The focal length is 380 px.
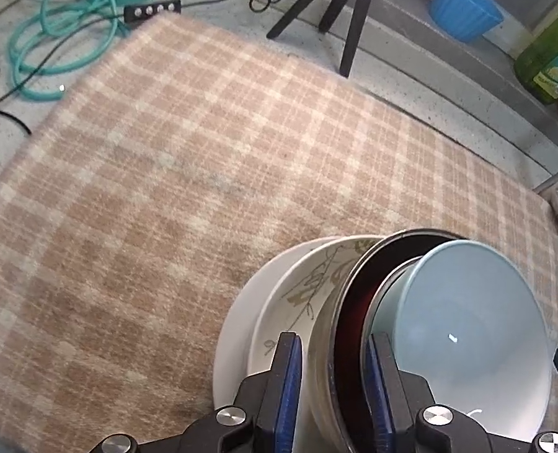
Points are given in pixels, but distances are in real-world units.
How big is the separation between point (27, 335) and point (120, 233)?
0.095 m

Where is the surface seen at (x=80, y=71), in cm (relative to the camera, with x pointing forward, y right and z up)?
(33.1, -20.8, 15.8)

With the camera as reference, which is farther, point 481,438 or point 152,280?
point 152,280

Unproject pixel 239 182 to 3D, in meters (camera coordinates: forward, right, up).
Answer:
(0.291, -0.031, 0.034)

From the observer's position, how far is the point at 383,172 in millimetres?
350

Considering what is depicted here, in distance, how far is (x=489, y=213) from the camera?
38.1 cm

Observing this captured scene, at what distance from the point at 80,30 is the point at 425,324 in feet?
1.480

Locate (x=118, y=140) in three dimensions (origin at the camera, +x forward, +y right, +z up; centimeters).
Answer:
(27.5, -12.6, 6.6)

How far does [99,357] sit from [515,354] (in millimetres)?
237

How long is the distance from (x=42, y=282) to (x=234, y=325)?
0.132 metres

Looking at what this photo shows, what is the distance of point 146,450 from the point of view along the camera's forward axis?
71mm

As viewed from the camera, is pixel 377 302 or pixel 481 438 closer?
pixel 481 438

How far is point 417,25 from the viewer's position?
45.9 centimetres

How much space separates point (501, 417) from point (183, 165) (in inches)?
10.44

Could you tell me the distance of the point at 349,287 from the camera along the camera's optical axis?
0.528 ft

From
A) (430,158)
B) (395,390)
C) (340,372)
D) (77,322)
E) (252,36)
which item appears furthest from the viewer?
(252,36)

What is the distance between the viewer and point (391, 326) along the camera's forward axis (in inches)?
5.24

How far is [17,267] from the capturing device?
21.0 centimetres

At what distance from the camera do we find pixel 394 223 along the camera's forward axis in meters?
0.324

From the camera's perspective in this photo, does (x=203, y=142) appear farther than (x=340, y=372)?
Yes

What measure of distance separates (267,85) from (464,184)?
0.236 m

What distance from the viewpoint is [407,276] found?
0.472 ft

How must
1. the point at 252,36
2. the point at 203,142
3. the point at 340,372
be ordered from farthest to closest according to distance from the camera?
the point at 252,36 > the point at 203,142 > the point at 340,372
